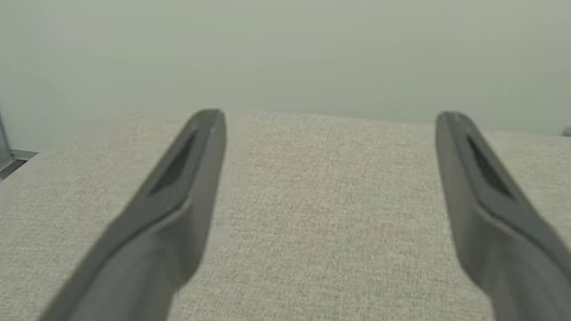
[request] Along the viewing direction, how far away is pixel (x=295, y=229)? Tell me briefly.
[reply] It's 332 millimeters away.
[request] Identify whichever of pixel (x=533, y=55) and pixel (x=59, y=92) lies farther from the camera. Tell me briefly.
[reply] That's pixel (x=59, y=92).
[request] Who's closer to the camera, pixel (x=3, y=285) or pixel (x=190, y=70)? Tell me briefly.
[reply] Should be pixel (x=3, y=285).
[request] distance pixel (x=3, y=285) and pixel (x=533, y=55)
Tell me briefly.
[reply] Estimated: 652 millimeters.
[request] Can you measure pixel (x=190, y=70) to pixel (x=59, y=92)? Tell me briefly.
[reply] That's roughly 252 millimeters.
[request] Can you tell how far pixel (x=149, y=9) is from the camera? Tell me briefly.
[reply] Roughly 780 millimeters.
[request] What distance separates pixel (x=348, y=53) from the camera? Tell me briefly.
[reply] About 741 millimeters.
